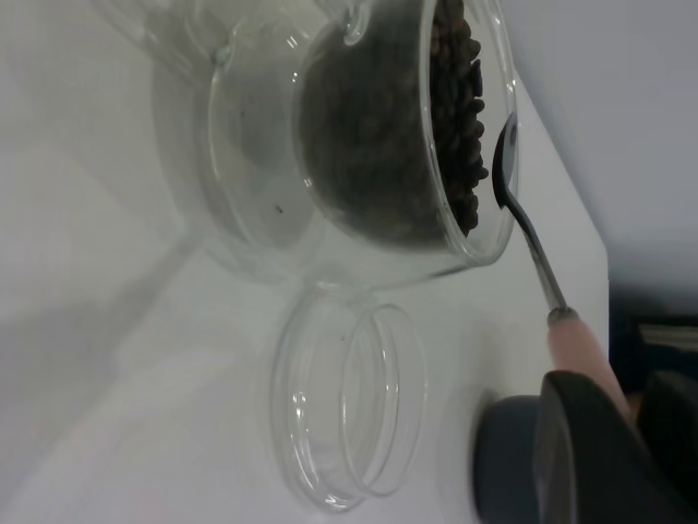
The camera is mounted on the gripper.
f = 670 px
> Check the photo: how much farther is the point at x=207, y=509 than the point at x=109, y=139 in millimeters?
30
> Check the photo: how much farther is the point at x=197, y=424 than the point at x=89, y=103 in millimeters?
32
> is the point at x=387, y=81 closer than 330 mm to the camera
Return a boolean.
true
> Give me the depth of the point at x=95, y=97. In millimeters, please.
172
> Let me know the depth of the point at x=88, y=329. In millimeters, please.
169
